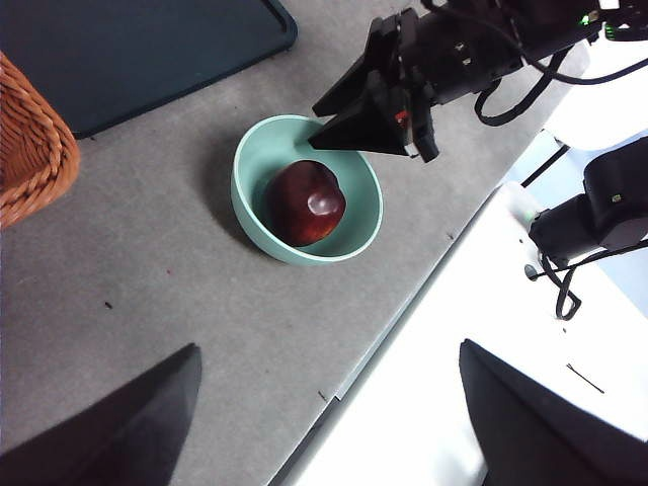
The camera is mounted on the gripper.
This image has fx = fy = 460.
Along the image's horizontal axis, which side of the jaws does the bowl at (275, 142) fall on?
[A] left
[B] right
[A] left
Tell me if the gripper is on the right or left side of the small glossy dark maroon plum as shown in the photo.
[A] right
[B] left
[A] right
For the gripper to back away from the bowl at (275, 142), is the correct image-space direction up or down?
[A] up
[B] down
[B] down
